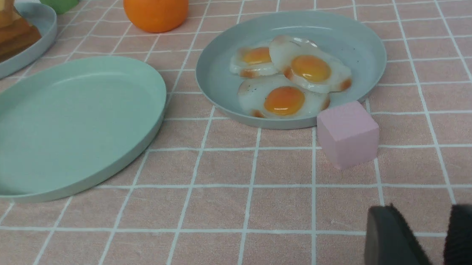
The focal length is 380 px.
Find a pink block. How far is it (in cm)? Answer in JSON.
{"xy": [348, 132], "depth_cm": 27.6}
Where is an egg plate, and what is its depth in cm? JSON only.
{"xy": [354, 33], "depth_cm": 41.8}
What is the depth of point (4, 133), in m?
0.370
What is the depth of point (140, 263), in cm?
25.9
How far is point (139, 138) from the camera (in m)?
0.342
